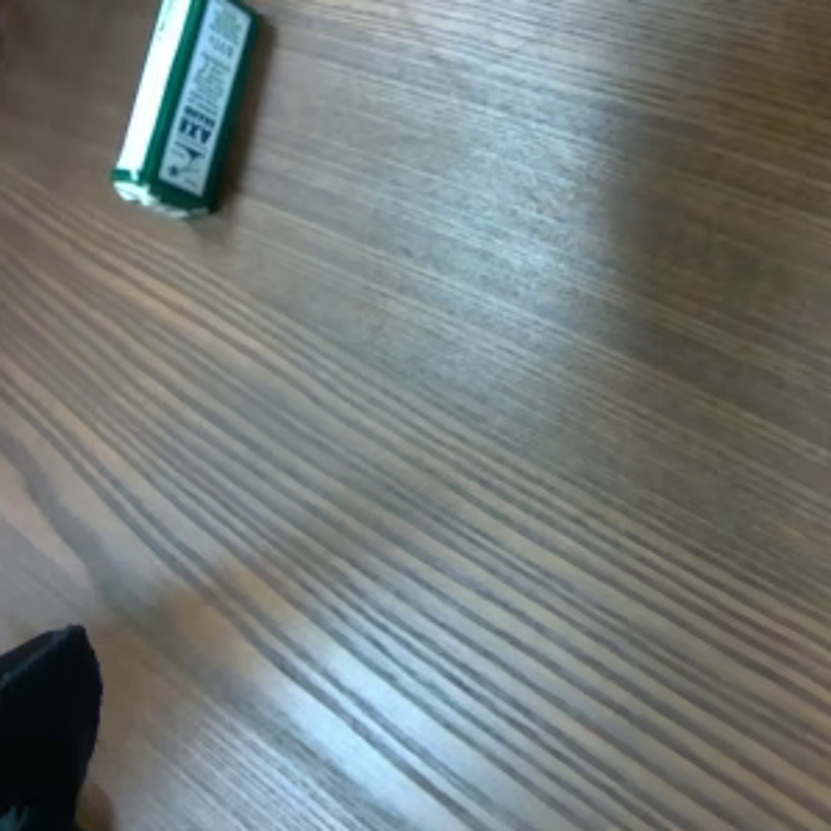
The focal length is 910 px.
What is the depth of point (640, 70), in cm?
31.6
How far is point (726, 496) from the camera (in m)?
0.280
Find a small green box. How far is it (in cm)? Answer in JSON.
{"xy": [195, 62], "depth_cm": 37.7}
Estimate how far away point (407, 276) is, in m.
0.345
